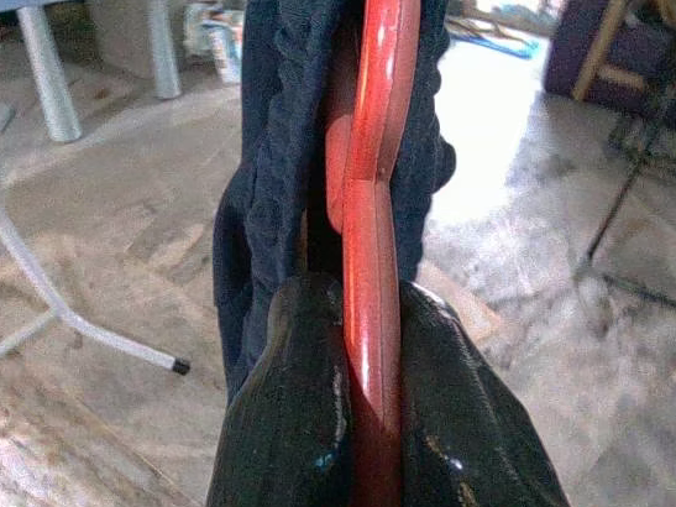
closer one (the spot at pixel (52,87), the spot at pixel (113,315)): spot at pixel (113,315)
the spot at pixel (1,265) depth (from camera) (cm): 104.5
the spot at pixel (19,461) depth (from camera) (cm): 76.0
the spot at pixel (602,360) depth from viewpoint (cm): 106.1
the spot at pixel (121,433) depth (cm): 80.9
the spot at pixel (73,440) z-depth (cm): 79.3
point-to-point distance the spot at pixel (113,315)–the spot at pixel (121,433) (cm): 25.7
